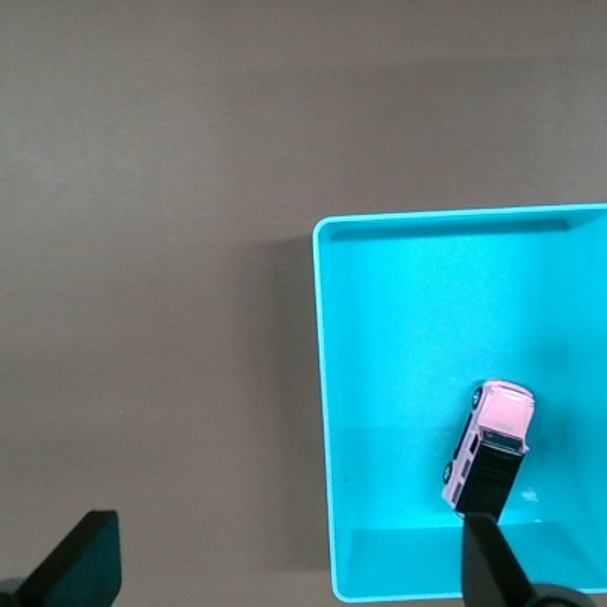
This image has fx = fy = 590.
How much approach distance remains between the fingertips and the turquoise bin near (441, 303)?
That'd be 39.4 cm.

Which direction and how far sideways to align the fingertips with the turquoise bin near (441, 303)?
Roughly 11.5 cm to the right.

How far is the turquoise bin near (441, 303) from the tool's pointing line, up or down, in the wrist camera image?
The turquoise bin near (441, 303) is 2.5 cm up.

